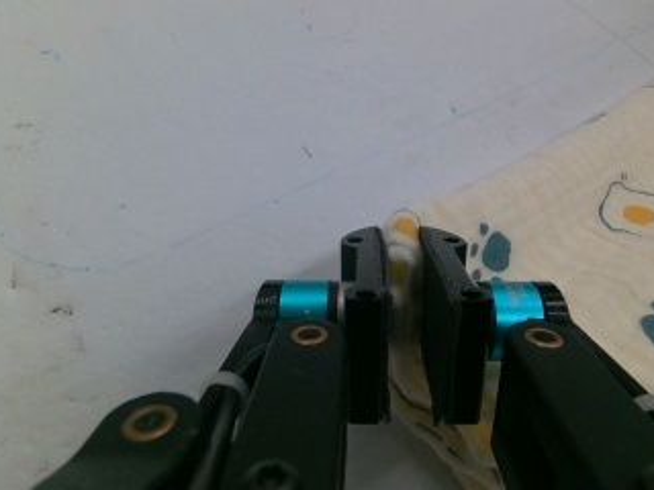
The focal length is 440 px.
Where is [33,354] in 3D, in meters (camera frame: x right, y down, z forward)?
(-0.068, 0.025, 0.106)

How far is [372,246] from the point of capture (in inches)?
3.60

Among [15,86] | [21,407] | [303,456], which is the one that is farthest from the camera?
[15,86]

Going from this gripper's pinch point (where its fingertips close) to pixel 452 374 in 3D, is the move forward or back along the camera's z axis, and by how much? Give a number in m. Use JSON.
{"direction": "back", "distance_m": 0.038}

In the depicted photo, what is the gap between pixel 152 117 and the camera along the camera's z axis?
15.2cm

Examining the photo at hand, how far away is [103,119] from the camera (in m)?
0.149

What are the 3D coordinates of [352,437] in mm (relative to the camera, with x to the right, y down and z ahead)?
(6, 46, 105)

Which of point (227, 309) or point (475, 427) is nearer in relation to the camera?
point (475, 427)

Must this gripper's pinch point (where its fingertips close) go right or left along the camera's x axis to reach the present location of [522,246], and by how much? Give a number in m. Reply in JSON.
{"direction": "right", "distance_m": 0.033}

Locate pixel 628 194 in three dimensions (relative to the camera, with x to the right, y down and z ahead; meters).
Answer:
(0.092, -0.015, 0.128)

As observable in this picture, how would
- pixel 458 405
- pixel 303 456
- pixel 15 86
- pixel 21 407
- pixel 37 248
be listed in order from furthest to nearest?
pixel 15 86 → pixel 37 248 → pixel 21 407 → pixel 458 405 → pixel 303 456

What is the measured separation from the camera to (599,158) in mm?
139

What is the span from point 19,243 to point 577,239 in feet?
0.484

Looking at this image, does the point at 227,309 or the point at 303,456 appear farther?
the point at 227,309

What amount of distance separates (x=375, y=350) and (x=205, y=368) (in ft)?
0.170

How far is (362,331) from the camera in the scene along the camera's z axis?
0.075 meters

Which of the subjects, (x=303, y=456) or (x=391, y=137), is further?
(x=391, y=137)

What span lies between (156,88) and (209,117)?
0.075 feet

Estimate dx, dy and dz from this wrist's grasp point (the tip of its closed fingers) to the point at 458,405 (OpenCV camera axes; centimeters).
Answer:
(0.5, 2.1, -3.6)

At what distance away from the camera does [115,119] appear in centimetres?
14.9

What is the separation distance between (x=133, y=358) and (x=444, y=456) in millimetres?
75

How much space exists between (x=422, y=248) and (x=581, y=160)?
0.255 feet

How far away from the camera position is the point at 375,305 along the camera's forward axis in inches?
2.91

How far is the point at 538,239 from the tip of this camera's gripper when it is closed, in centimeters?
3.9

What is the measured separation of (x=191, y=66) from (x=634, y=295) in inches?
6.38

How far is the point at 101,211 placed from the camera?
130 millimetres

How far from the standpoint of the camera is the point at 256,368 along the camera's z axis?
74 mm
